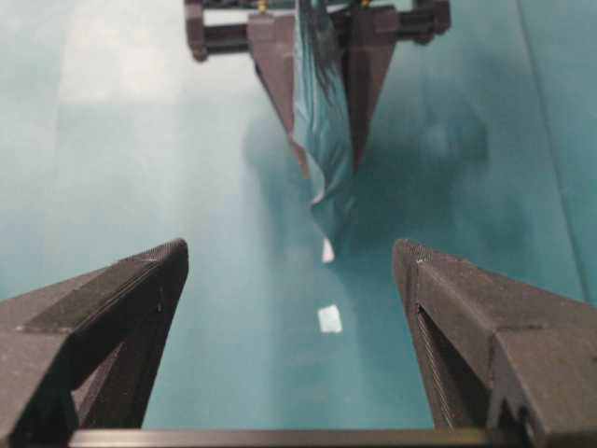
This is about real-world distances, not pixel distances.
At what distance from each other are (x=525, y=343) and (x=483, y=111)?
0.350 meters

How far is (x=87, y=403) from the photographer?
0.120 m

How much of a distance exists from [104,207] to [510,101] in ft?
0.925

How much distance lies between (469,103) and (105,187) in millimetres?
253

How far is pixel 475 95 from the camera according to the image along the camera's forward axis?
0.413 meters

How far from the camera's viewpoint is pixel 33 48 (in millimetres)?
454

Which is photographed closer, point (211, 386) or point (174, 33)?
point (211, 386)

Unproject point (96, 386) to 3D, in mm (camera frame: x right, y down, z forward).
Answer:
(-40, 31, 123)

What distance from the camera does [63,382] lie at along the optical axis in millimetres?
91

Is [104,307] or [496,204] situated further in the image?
[496,204]

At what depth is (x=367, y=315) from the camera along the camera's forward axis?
368mm

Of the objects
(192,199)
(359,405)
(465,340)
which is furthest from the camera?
(192,199)

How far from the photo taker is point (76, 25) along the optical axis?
1.503ft

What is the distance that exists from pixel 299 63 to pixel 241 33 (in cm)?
12.2

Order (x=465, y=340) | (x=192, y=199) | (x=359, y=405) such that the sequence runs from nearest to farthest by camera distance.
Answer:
(x=465, y=340) → (x=359, y=405) → (x=192, y=199)

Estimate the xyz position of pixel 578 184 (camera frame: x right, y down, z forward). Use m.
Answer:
(0.181, -0.031, 0.385)

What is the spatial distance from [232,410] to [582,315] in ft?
0.941

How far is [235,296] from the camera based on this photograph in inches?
14.85

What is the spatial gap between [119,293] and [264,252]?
0.274 metres

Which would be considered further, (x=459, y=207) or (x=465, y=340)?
(x=459, y=207)

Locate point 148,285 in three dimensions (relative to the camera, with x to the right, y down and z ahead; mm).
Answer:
(-30, 11, 126)

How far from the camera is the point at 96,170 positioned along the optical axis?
0.415 metres

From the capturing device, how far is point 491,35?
0.428 meters
